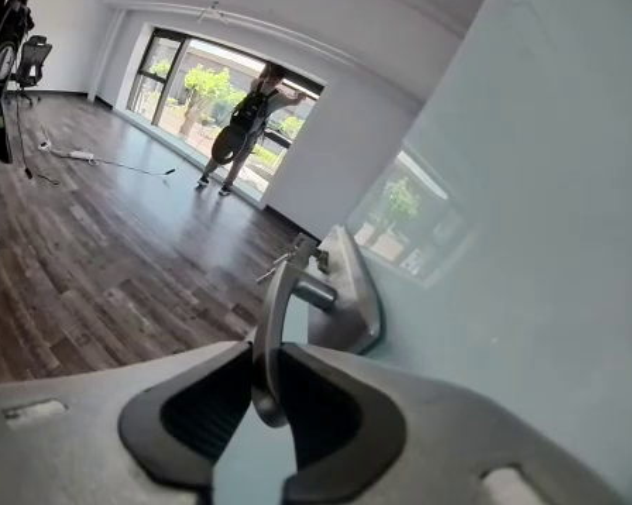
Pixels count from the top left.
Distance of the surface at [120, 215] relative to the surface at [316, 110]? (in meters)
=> ~2.234m
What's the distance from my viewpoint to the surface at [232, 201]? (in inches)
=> ~92.3in
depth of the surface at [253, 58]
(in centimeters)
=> ~214.9cm
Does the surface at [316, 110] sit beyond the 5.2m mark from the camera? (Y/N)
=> N
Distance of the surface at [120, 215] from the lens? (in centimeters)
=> ~115.0cm
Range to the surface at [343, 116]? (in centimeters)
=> ~212.5cm
